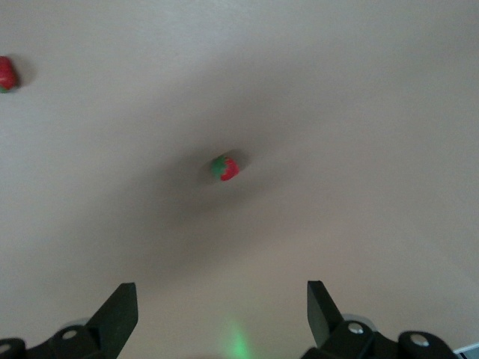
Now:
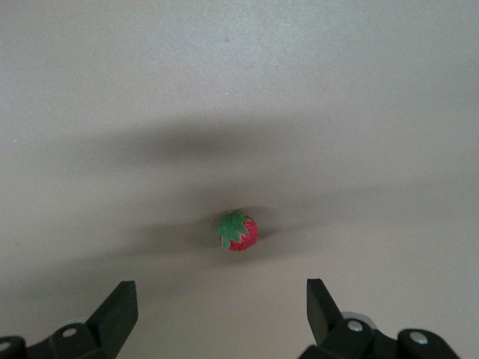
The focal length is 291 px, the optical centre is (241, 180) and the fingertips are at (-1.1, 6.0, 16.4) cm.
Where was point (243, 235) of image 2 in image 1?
[227, 169]
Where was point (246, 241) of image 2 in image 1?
[230, 173]
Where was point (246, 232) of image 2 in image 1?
[228, 167]
